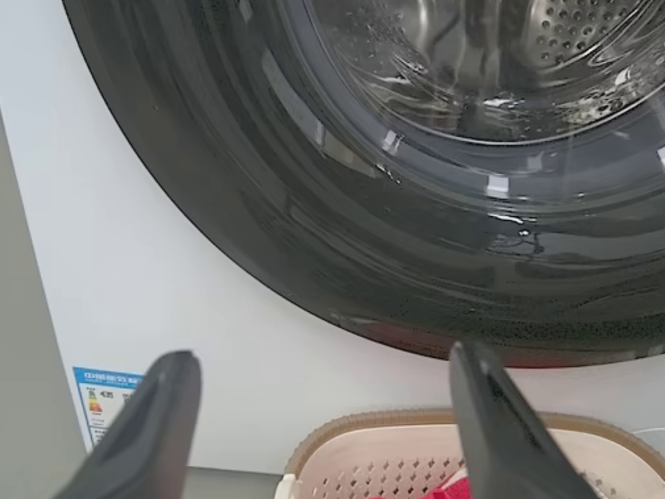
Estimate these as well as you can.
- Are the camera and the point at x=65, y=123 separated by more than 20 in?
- no
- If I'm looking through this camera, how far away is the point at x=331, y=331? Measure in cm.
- Roughly 42.8 cm.
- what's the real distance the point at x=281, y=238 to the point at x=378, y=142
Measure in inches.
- About 3.0 in apart.
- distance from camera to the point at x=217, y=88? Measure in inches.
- Estimated at 12.1 in.
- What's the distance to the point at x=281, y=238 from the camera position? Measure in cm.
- I'd estimate 34.8 cm.
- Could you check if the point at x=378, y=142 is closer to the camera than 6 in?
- no
